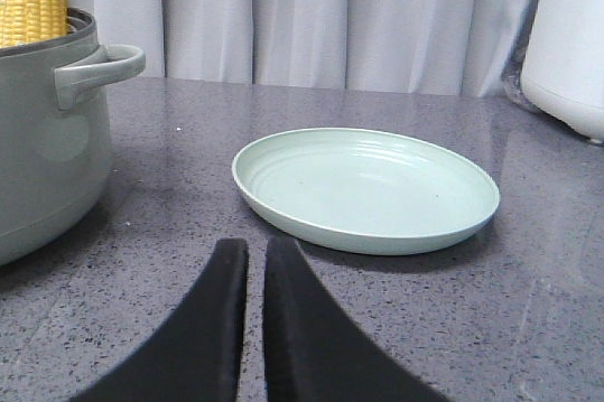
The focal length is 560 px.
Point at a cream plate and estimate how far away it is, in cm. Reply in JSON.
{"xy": [354, 190], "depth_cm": 44.5}
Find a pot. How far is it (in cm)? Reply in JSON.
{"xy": [6, 149], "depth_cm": 29.4}
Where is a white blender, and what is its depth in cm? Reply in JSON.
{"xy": [568, 76], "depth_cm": 59.1}
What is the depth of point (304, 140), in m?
0.507
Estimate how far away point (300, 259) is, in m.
0.106
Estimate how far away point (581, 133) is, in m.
0.599
